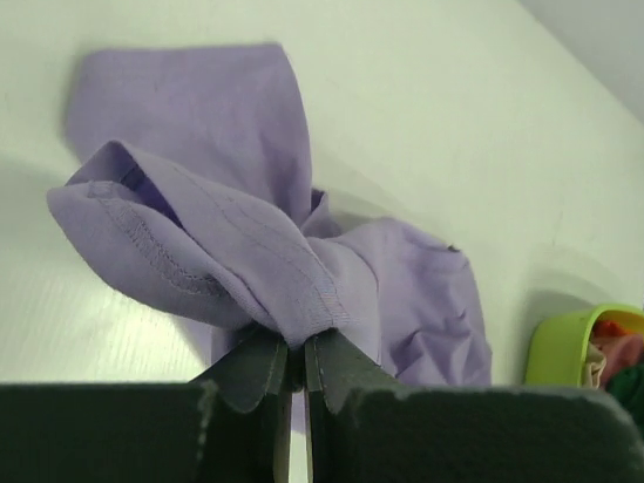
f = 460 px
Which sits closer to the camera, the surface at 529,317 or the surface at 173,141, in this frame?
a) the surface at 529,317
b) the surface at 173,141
b
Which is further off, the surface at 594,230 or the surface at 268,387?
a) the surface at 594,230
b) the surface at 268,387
a
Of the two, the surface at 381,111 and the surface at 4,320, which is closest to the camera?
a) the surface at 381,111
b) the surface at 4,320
b
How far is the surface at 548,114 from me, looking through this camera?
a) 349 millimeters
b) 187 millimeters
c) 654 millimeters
c
